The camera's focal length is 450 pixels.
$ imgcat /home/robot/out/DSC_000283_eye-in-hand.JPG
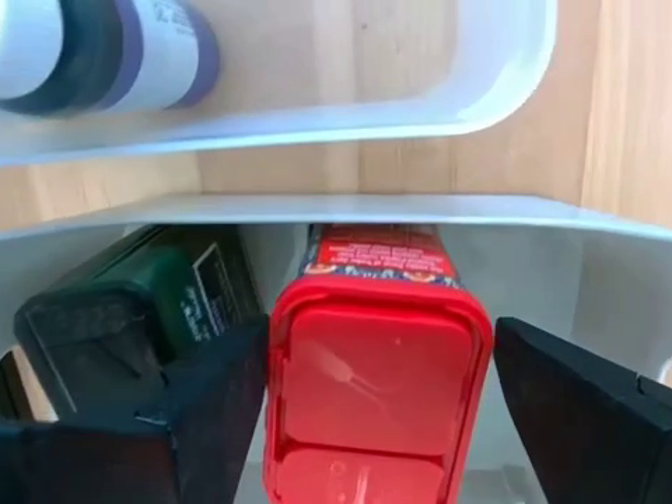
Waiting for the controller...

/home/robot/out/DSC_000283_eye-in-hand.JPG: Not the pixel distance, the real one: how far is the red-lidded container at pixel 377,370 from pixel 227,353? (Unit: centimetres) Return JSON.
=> {"result_cm": 3.2}
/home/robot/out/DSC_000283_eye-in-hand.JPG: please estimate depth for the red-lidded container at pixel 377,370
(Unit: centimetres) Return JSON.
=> {"result_cm": 9.5}
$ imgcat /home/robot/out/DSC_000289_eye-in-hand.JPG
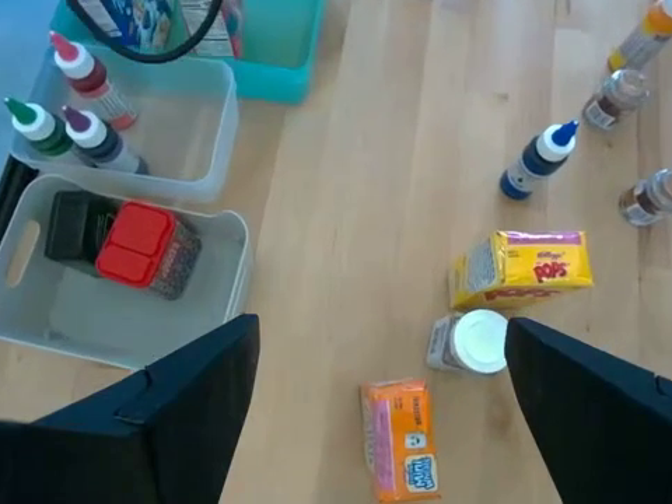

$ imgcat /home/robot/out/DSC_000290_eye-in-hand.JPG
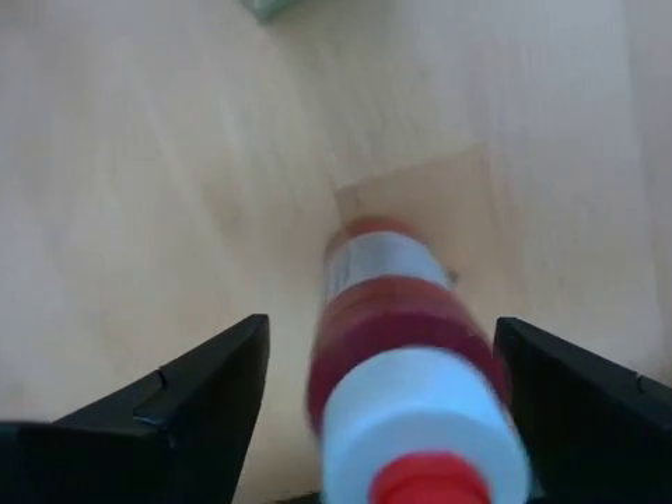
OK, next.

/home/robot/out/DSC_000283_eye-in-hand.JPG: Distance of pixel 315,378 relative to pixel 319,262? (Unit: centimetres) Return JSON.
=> {"result_cm": 2.6}
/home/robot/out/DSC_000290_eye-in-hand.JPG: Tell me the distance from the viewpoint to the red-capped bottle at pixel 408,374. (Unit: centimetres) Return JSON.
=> {"result_cm": 6.1}
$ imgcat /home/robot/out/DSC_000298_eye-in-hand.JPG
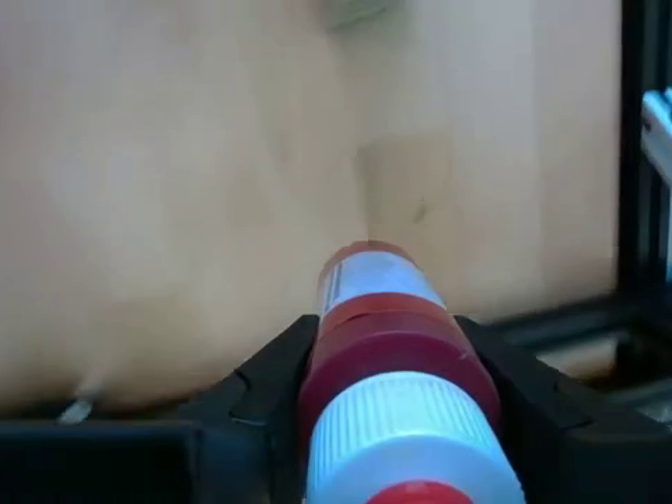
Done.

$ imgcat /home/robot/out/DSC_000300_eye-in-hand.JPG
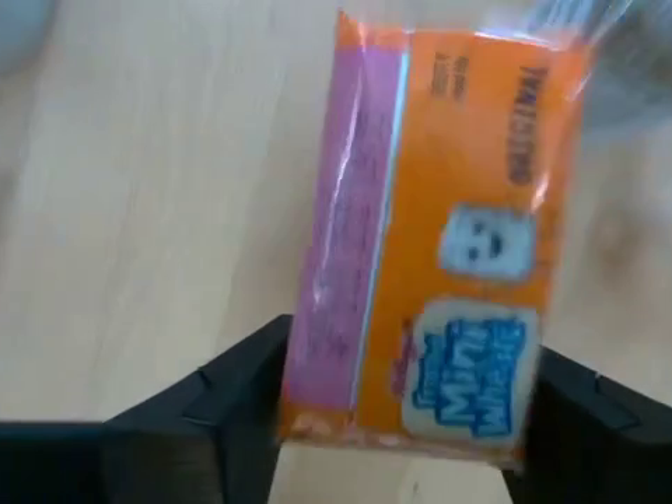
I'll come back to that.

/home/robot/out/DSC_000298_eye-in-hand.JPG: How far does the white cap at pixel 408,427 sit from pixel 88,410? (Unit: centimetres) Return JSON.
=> {"result_cm": 21.2}
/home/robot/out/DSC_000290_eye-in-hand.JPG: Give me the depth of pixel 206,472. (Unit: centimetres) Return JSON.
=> {"result_cm": 7.1}
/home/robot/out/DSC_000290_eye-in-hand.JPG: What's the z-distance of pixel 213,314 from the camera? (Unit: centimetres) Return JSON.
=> {"result_cm": 15.6}
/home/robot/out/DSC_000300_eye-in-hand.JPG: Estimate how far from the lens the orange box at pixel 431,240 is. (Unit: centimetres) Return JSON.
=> {"result_cm": 6.6}
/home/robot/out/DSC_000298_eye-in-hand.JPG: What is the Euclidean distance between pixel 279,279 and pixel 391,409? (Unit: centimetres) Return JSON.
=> {"result_cm": 17.6}
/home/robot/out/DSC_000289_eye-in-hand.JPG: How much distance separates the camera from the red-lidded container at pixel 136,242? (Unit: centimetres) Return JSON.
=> {"result_cm": 36.0}
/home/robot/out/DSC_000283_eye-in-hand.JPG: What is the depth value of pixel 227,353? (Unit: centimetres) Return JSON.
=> {"result_cm": 8.2}
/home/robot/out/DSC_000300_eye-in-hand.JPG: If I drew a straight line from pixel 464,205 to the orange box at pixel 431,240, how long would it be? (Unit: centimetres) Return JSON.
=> {"result_cm": 0.7}
